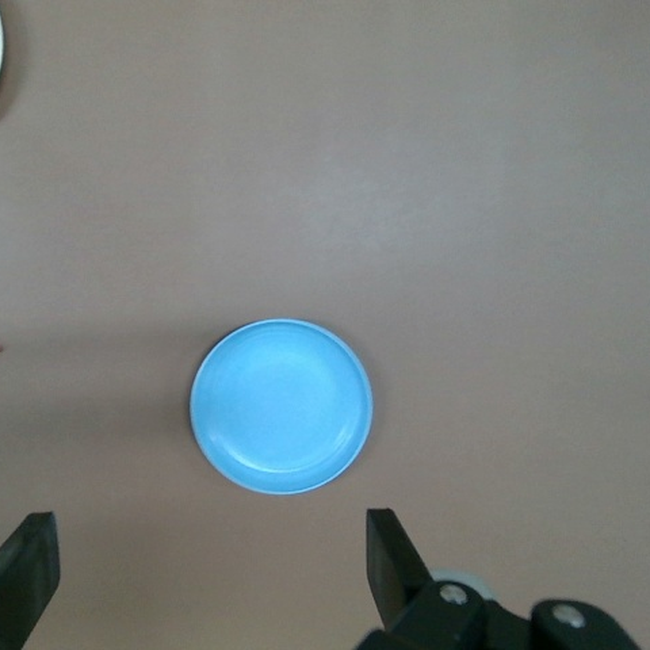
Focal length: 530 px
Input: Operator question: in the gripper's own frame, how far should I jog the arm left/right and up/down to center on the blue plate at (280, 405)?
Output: right 5.2 centimeters; down 7.8 centimeters
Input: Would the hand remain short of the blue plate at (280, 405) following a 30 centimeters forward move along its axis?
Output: yes
